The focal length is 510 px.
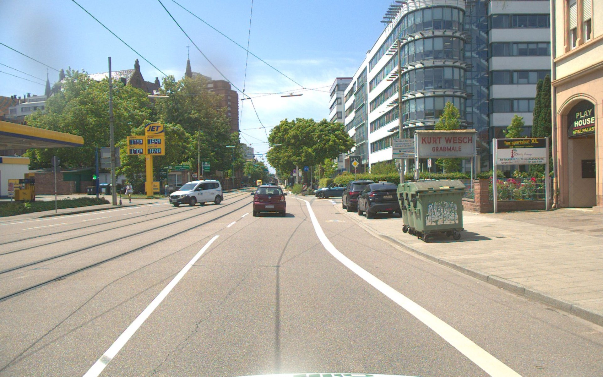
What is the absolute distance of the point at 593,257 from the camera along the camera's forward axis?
30.5ft

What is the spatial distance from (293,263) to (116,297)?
12.4ft

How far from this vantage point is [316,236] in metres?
15.4

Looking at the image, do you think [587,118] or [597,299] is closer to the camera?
[597,299]

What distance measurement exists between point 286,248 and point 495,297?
6.28m

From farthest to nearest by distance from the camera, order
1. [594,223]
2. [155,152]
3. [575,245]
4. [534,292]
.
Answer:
[155,152]
[594,223]
[575,245]
[534,292]

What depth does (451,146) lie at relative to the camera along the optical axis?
115ft

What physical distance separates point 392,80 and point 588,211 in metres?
48.4

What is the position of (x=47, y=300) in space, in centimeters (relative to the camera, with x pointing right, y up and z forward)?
(-360, -153, 704)

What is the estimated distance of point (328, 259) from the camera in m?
10.5

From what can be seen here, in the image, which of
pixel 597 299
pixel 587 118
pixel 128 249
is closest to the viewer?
pixel 597 299

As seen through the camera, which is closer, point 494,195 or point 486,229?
point 486,229

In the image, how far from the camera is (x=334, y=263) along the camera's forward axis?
10.1 m

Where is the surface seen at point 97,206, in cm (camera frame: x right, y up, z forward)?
(-1614, -153, 3920)

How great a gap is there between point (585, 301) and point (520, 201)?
15.5 metres

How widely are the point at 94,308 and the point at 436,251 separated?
7.26 meters

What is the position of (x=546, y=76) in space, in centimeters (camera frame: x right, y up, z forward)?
(1020, 441, 2150)

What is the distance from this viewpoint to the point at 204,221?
71.4 ft

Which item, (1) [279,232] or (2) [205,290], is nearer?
(2) [205,290]

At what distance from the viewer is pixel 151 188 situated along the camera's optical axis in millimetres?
57050

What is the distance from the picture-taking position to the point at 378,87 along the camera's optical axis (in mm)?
73387

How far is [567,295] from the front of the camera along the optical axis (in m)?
6.68

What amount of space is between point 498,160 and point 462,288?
14.3 m
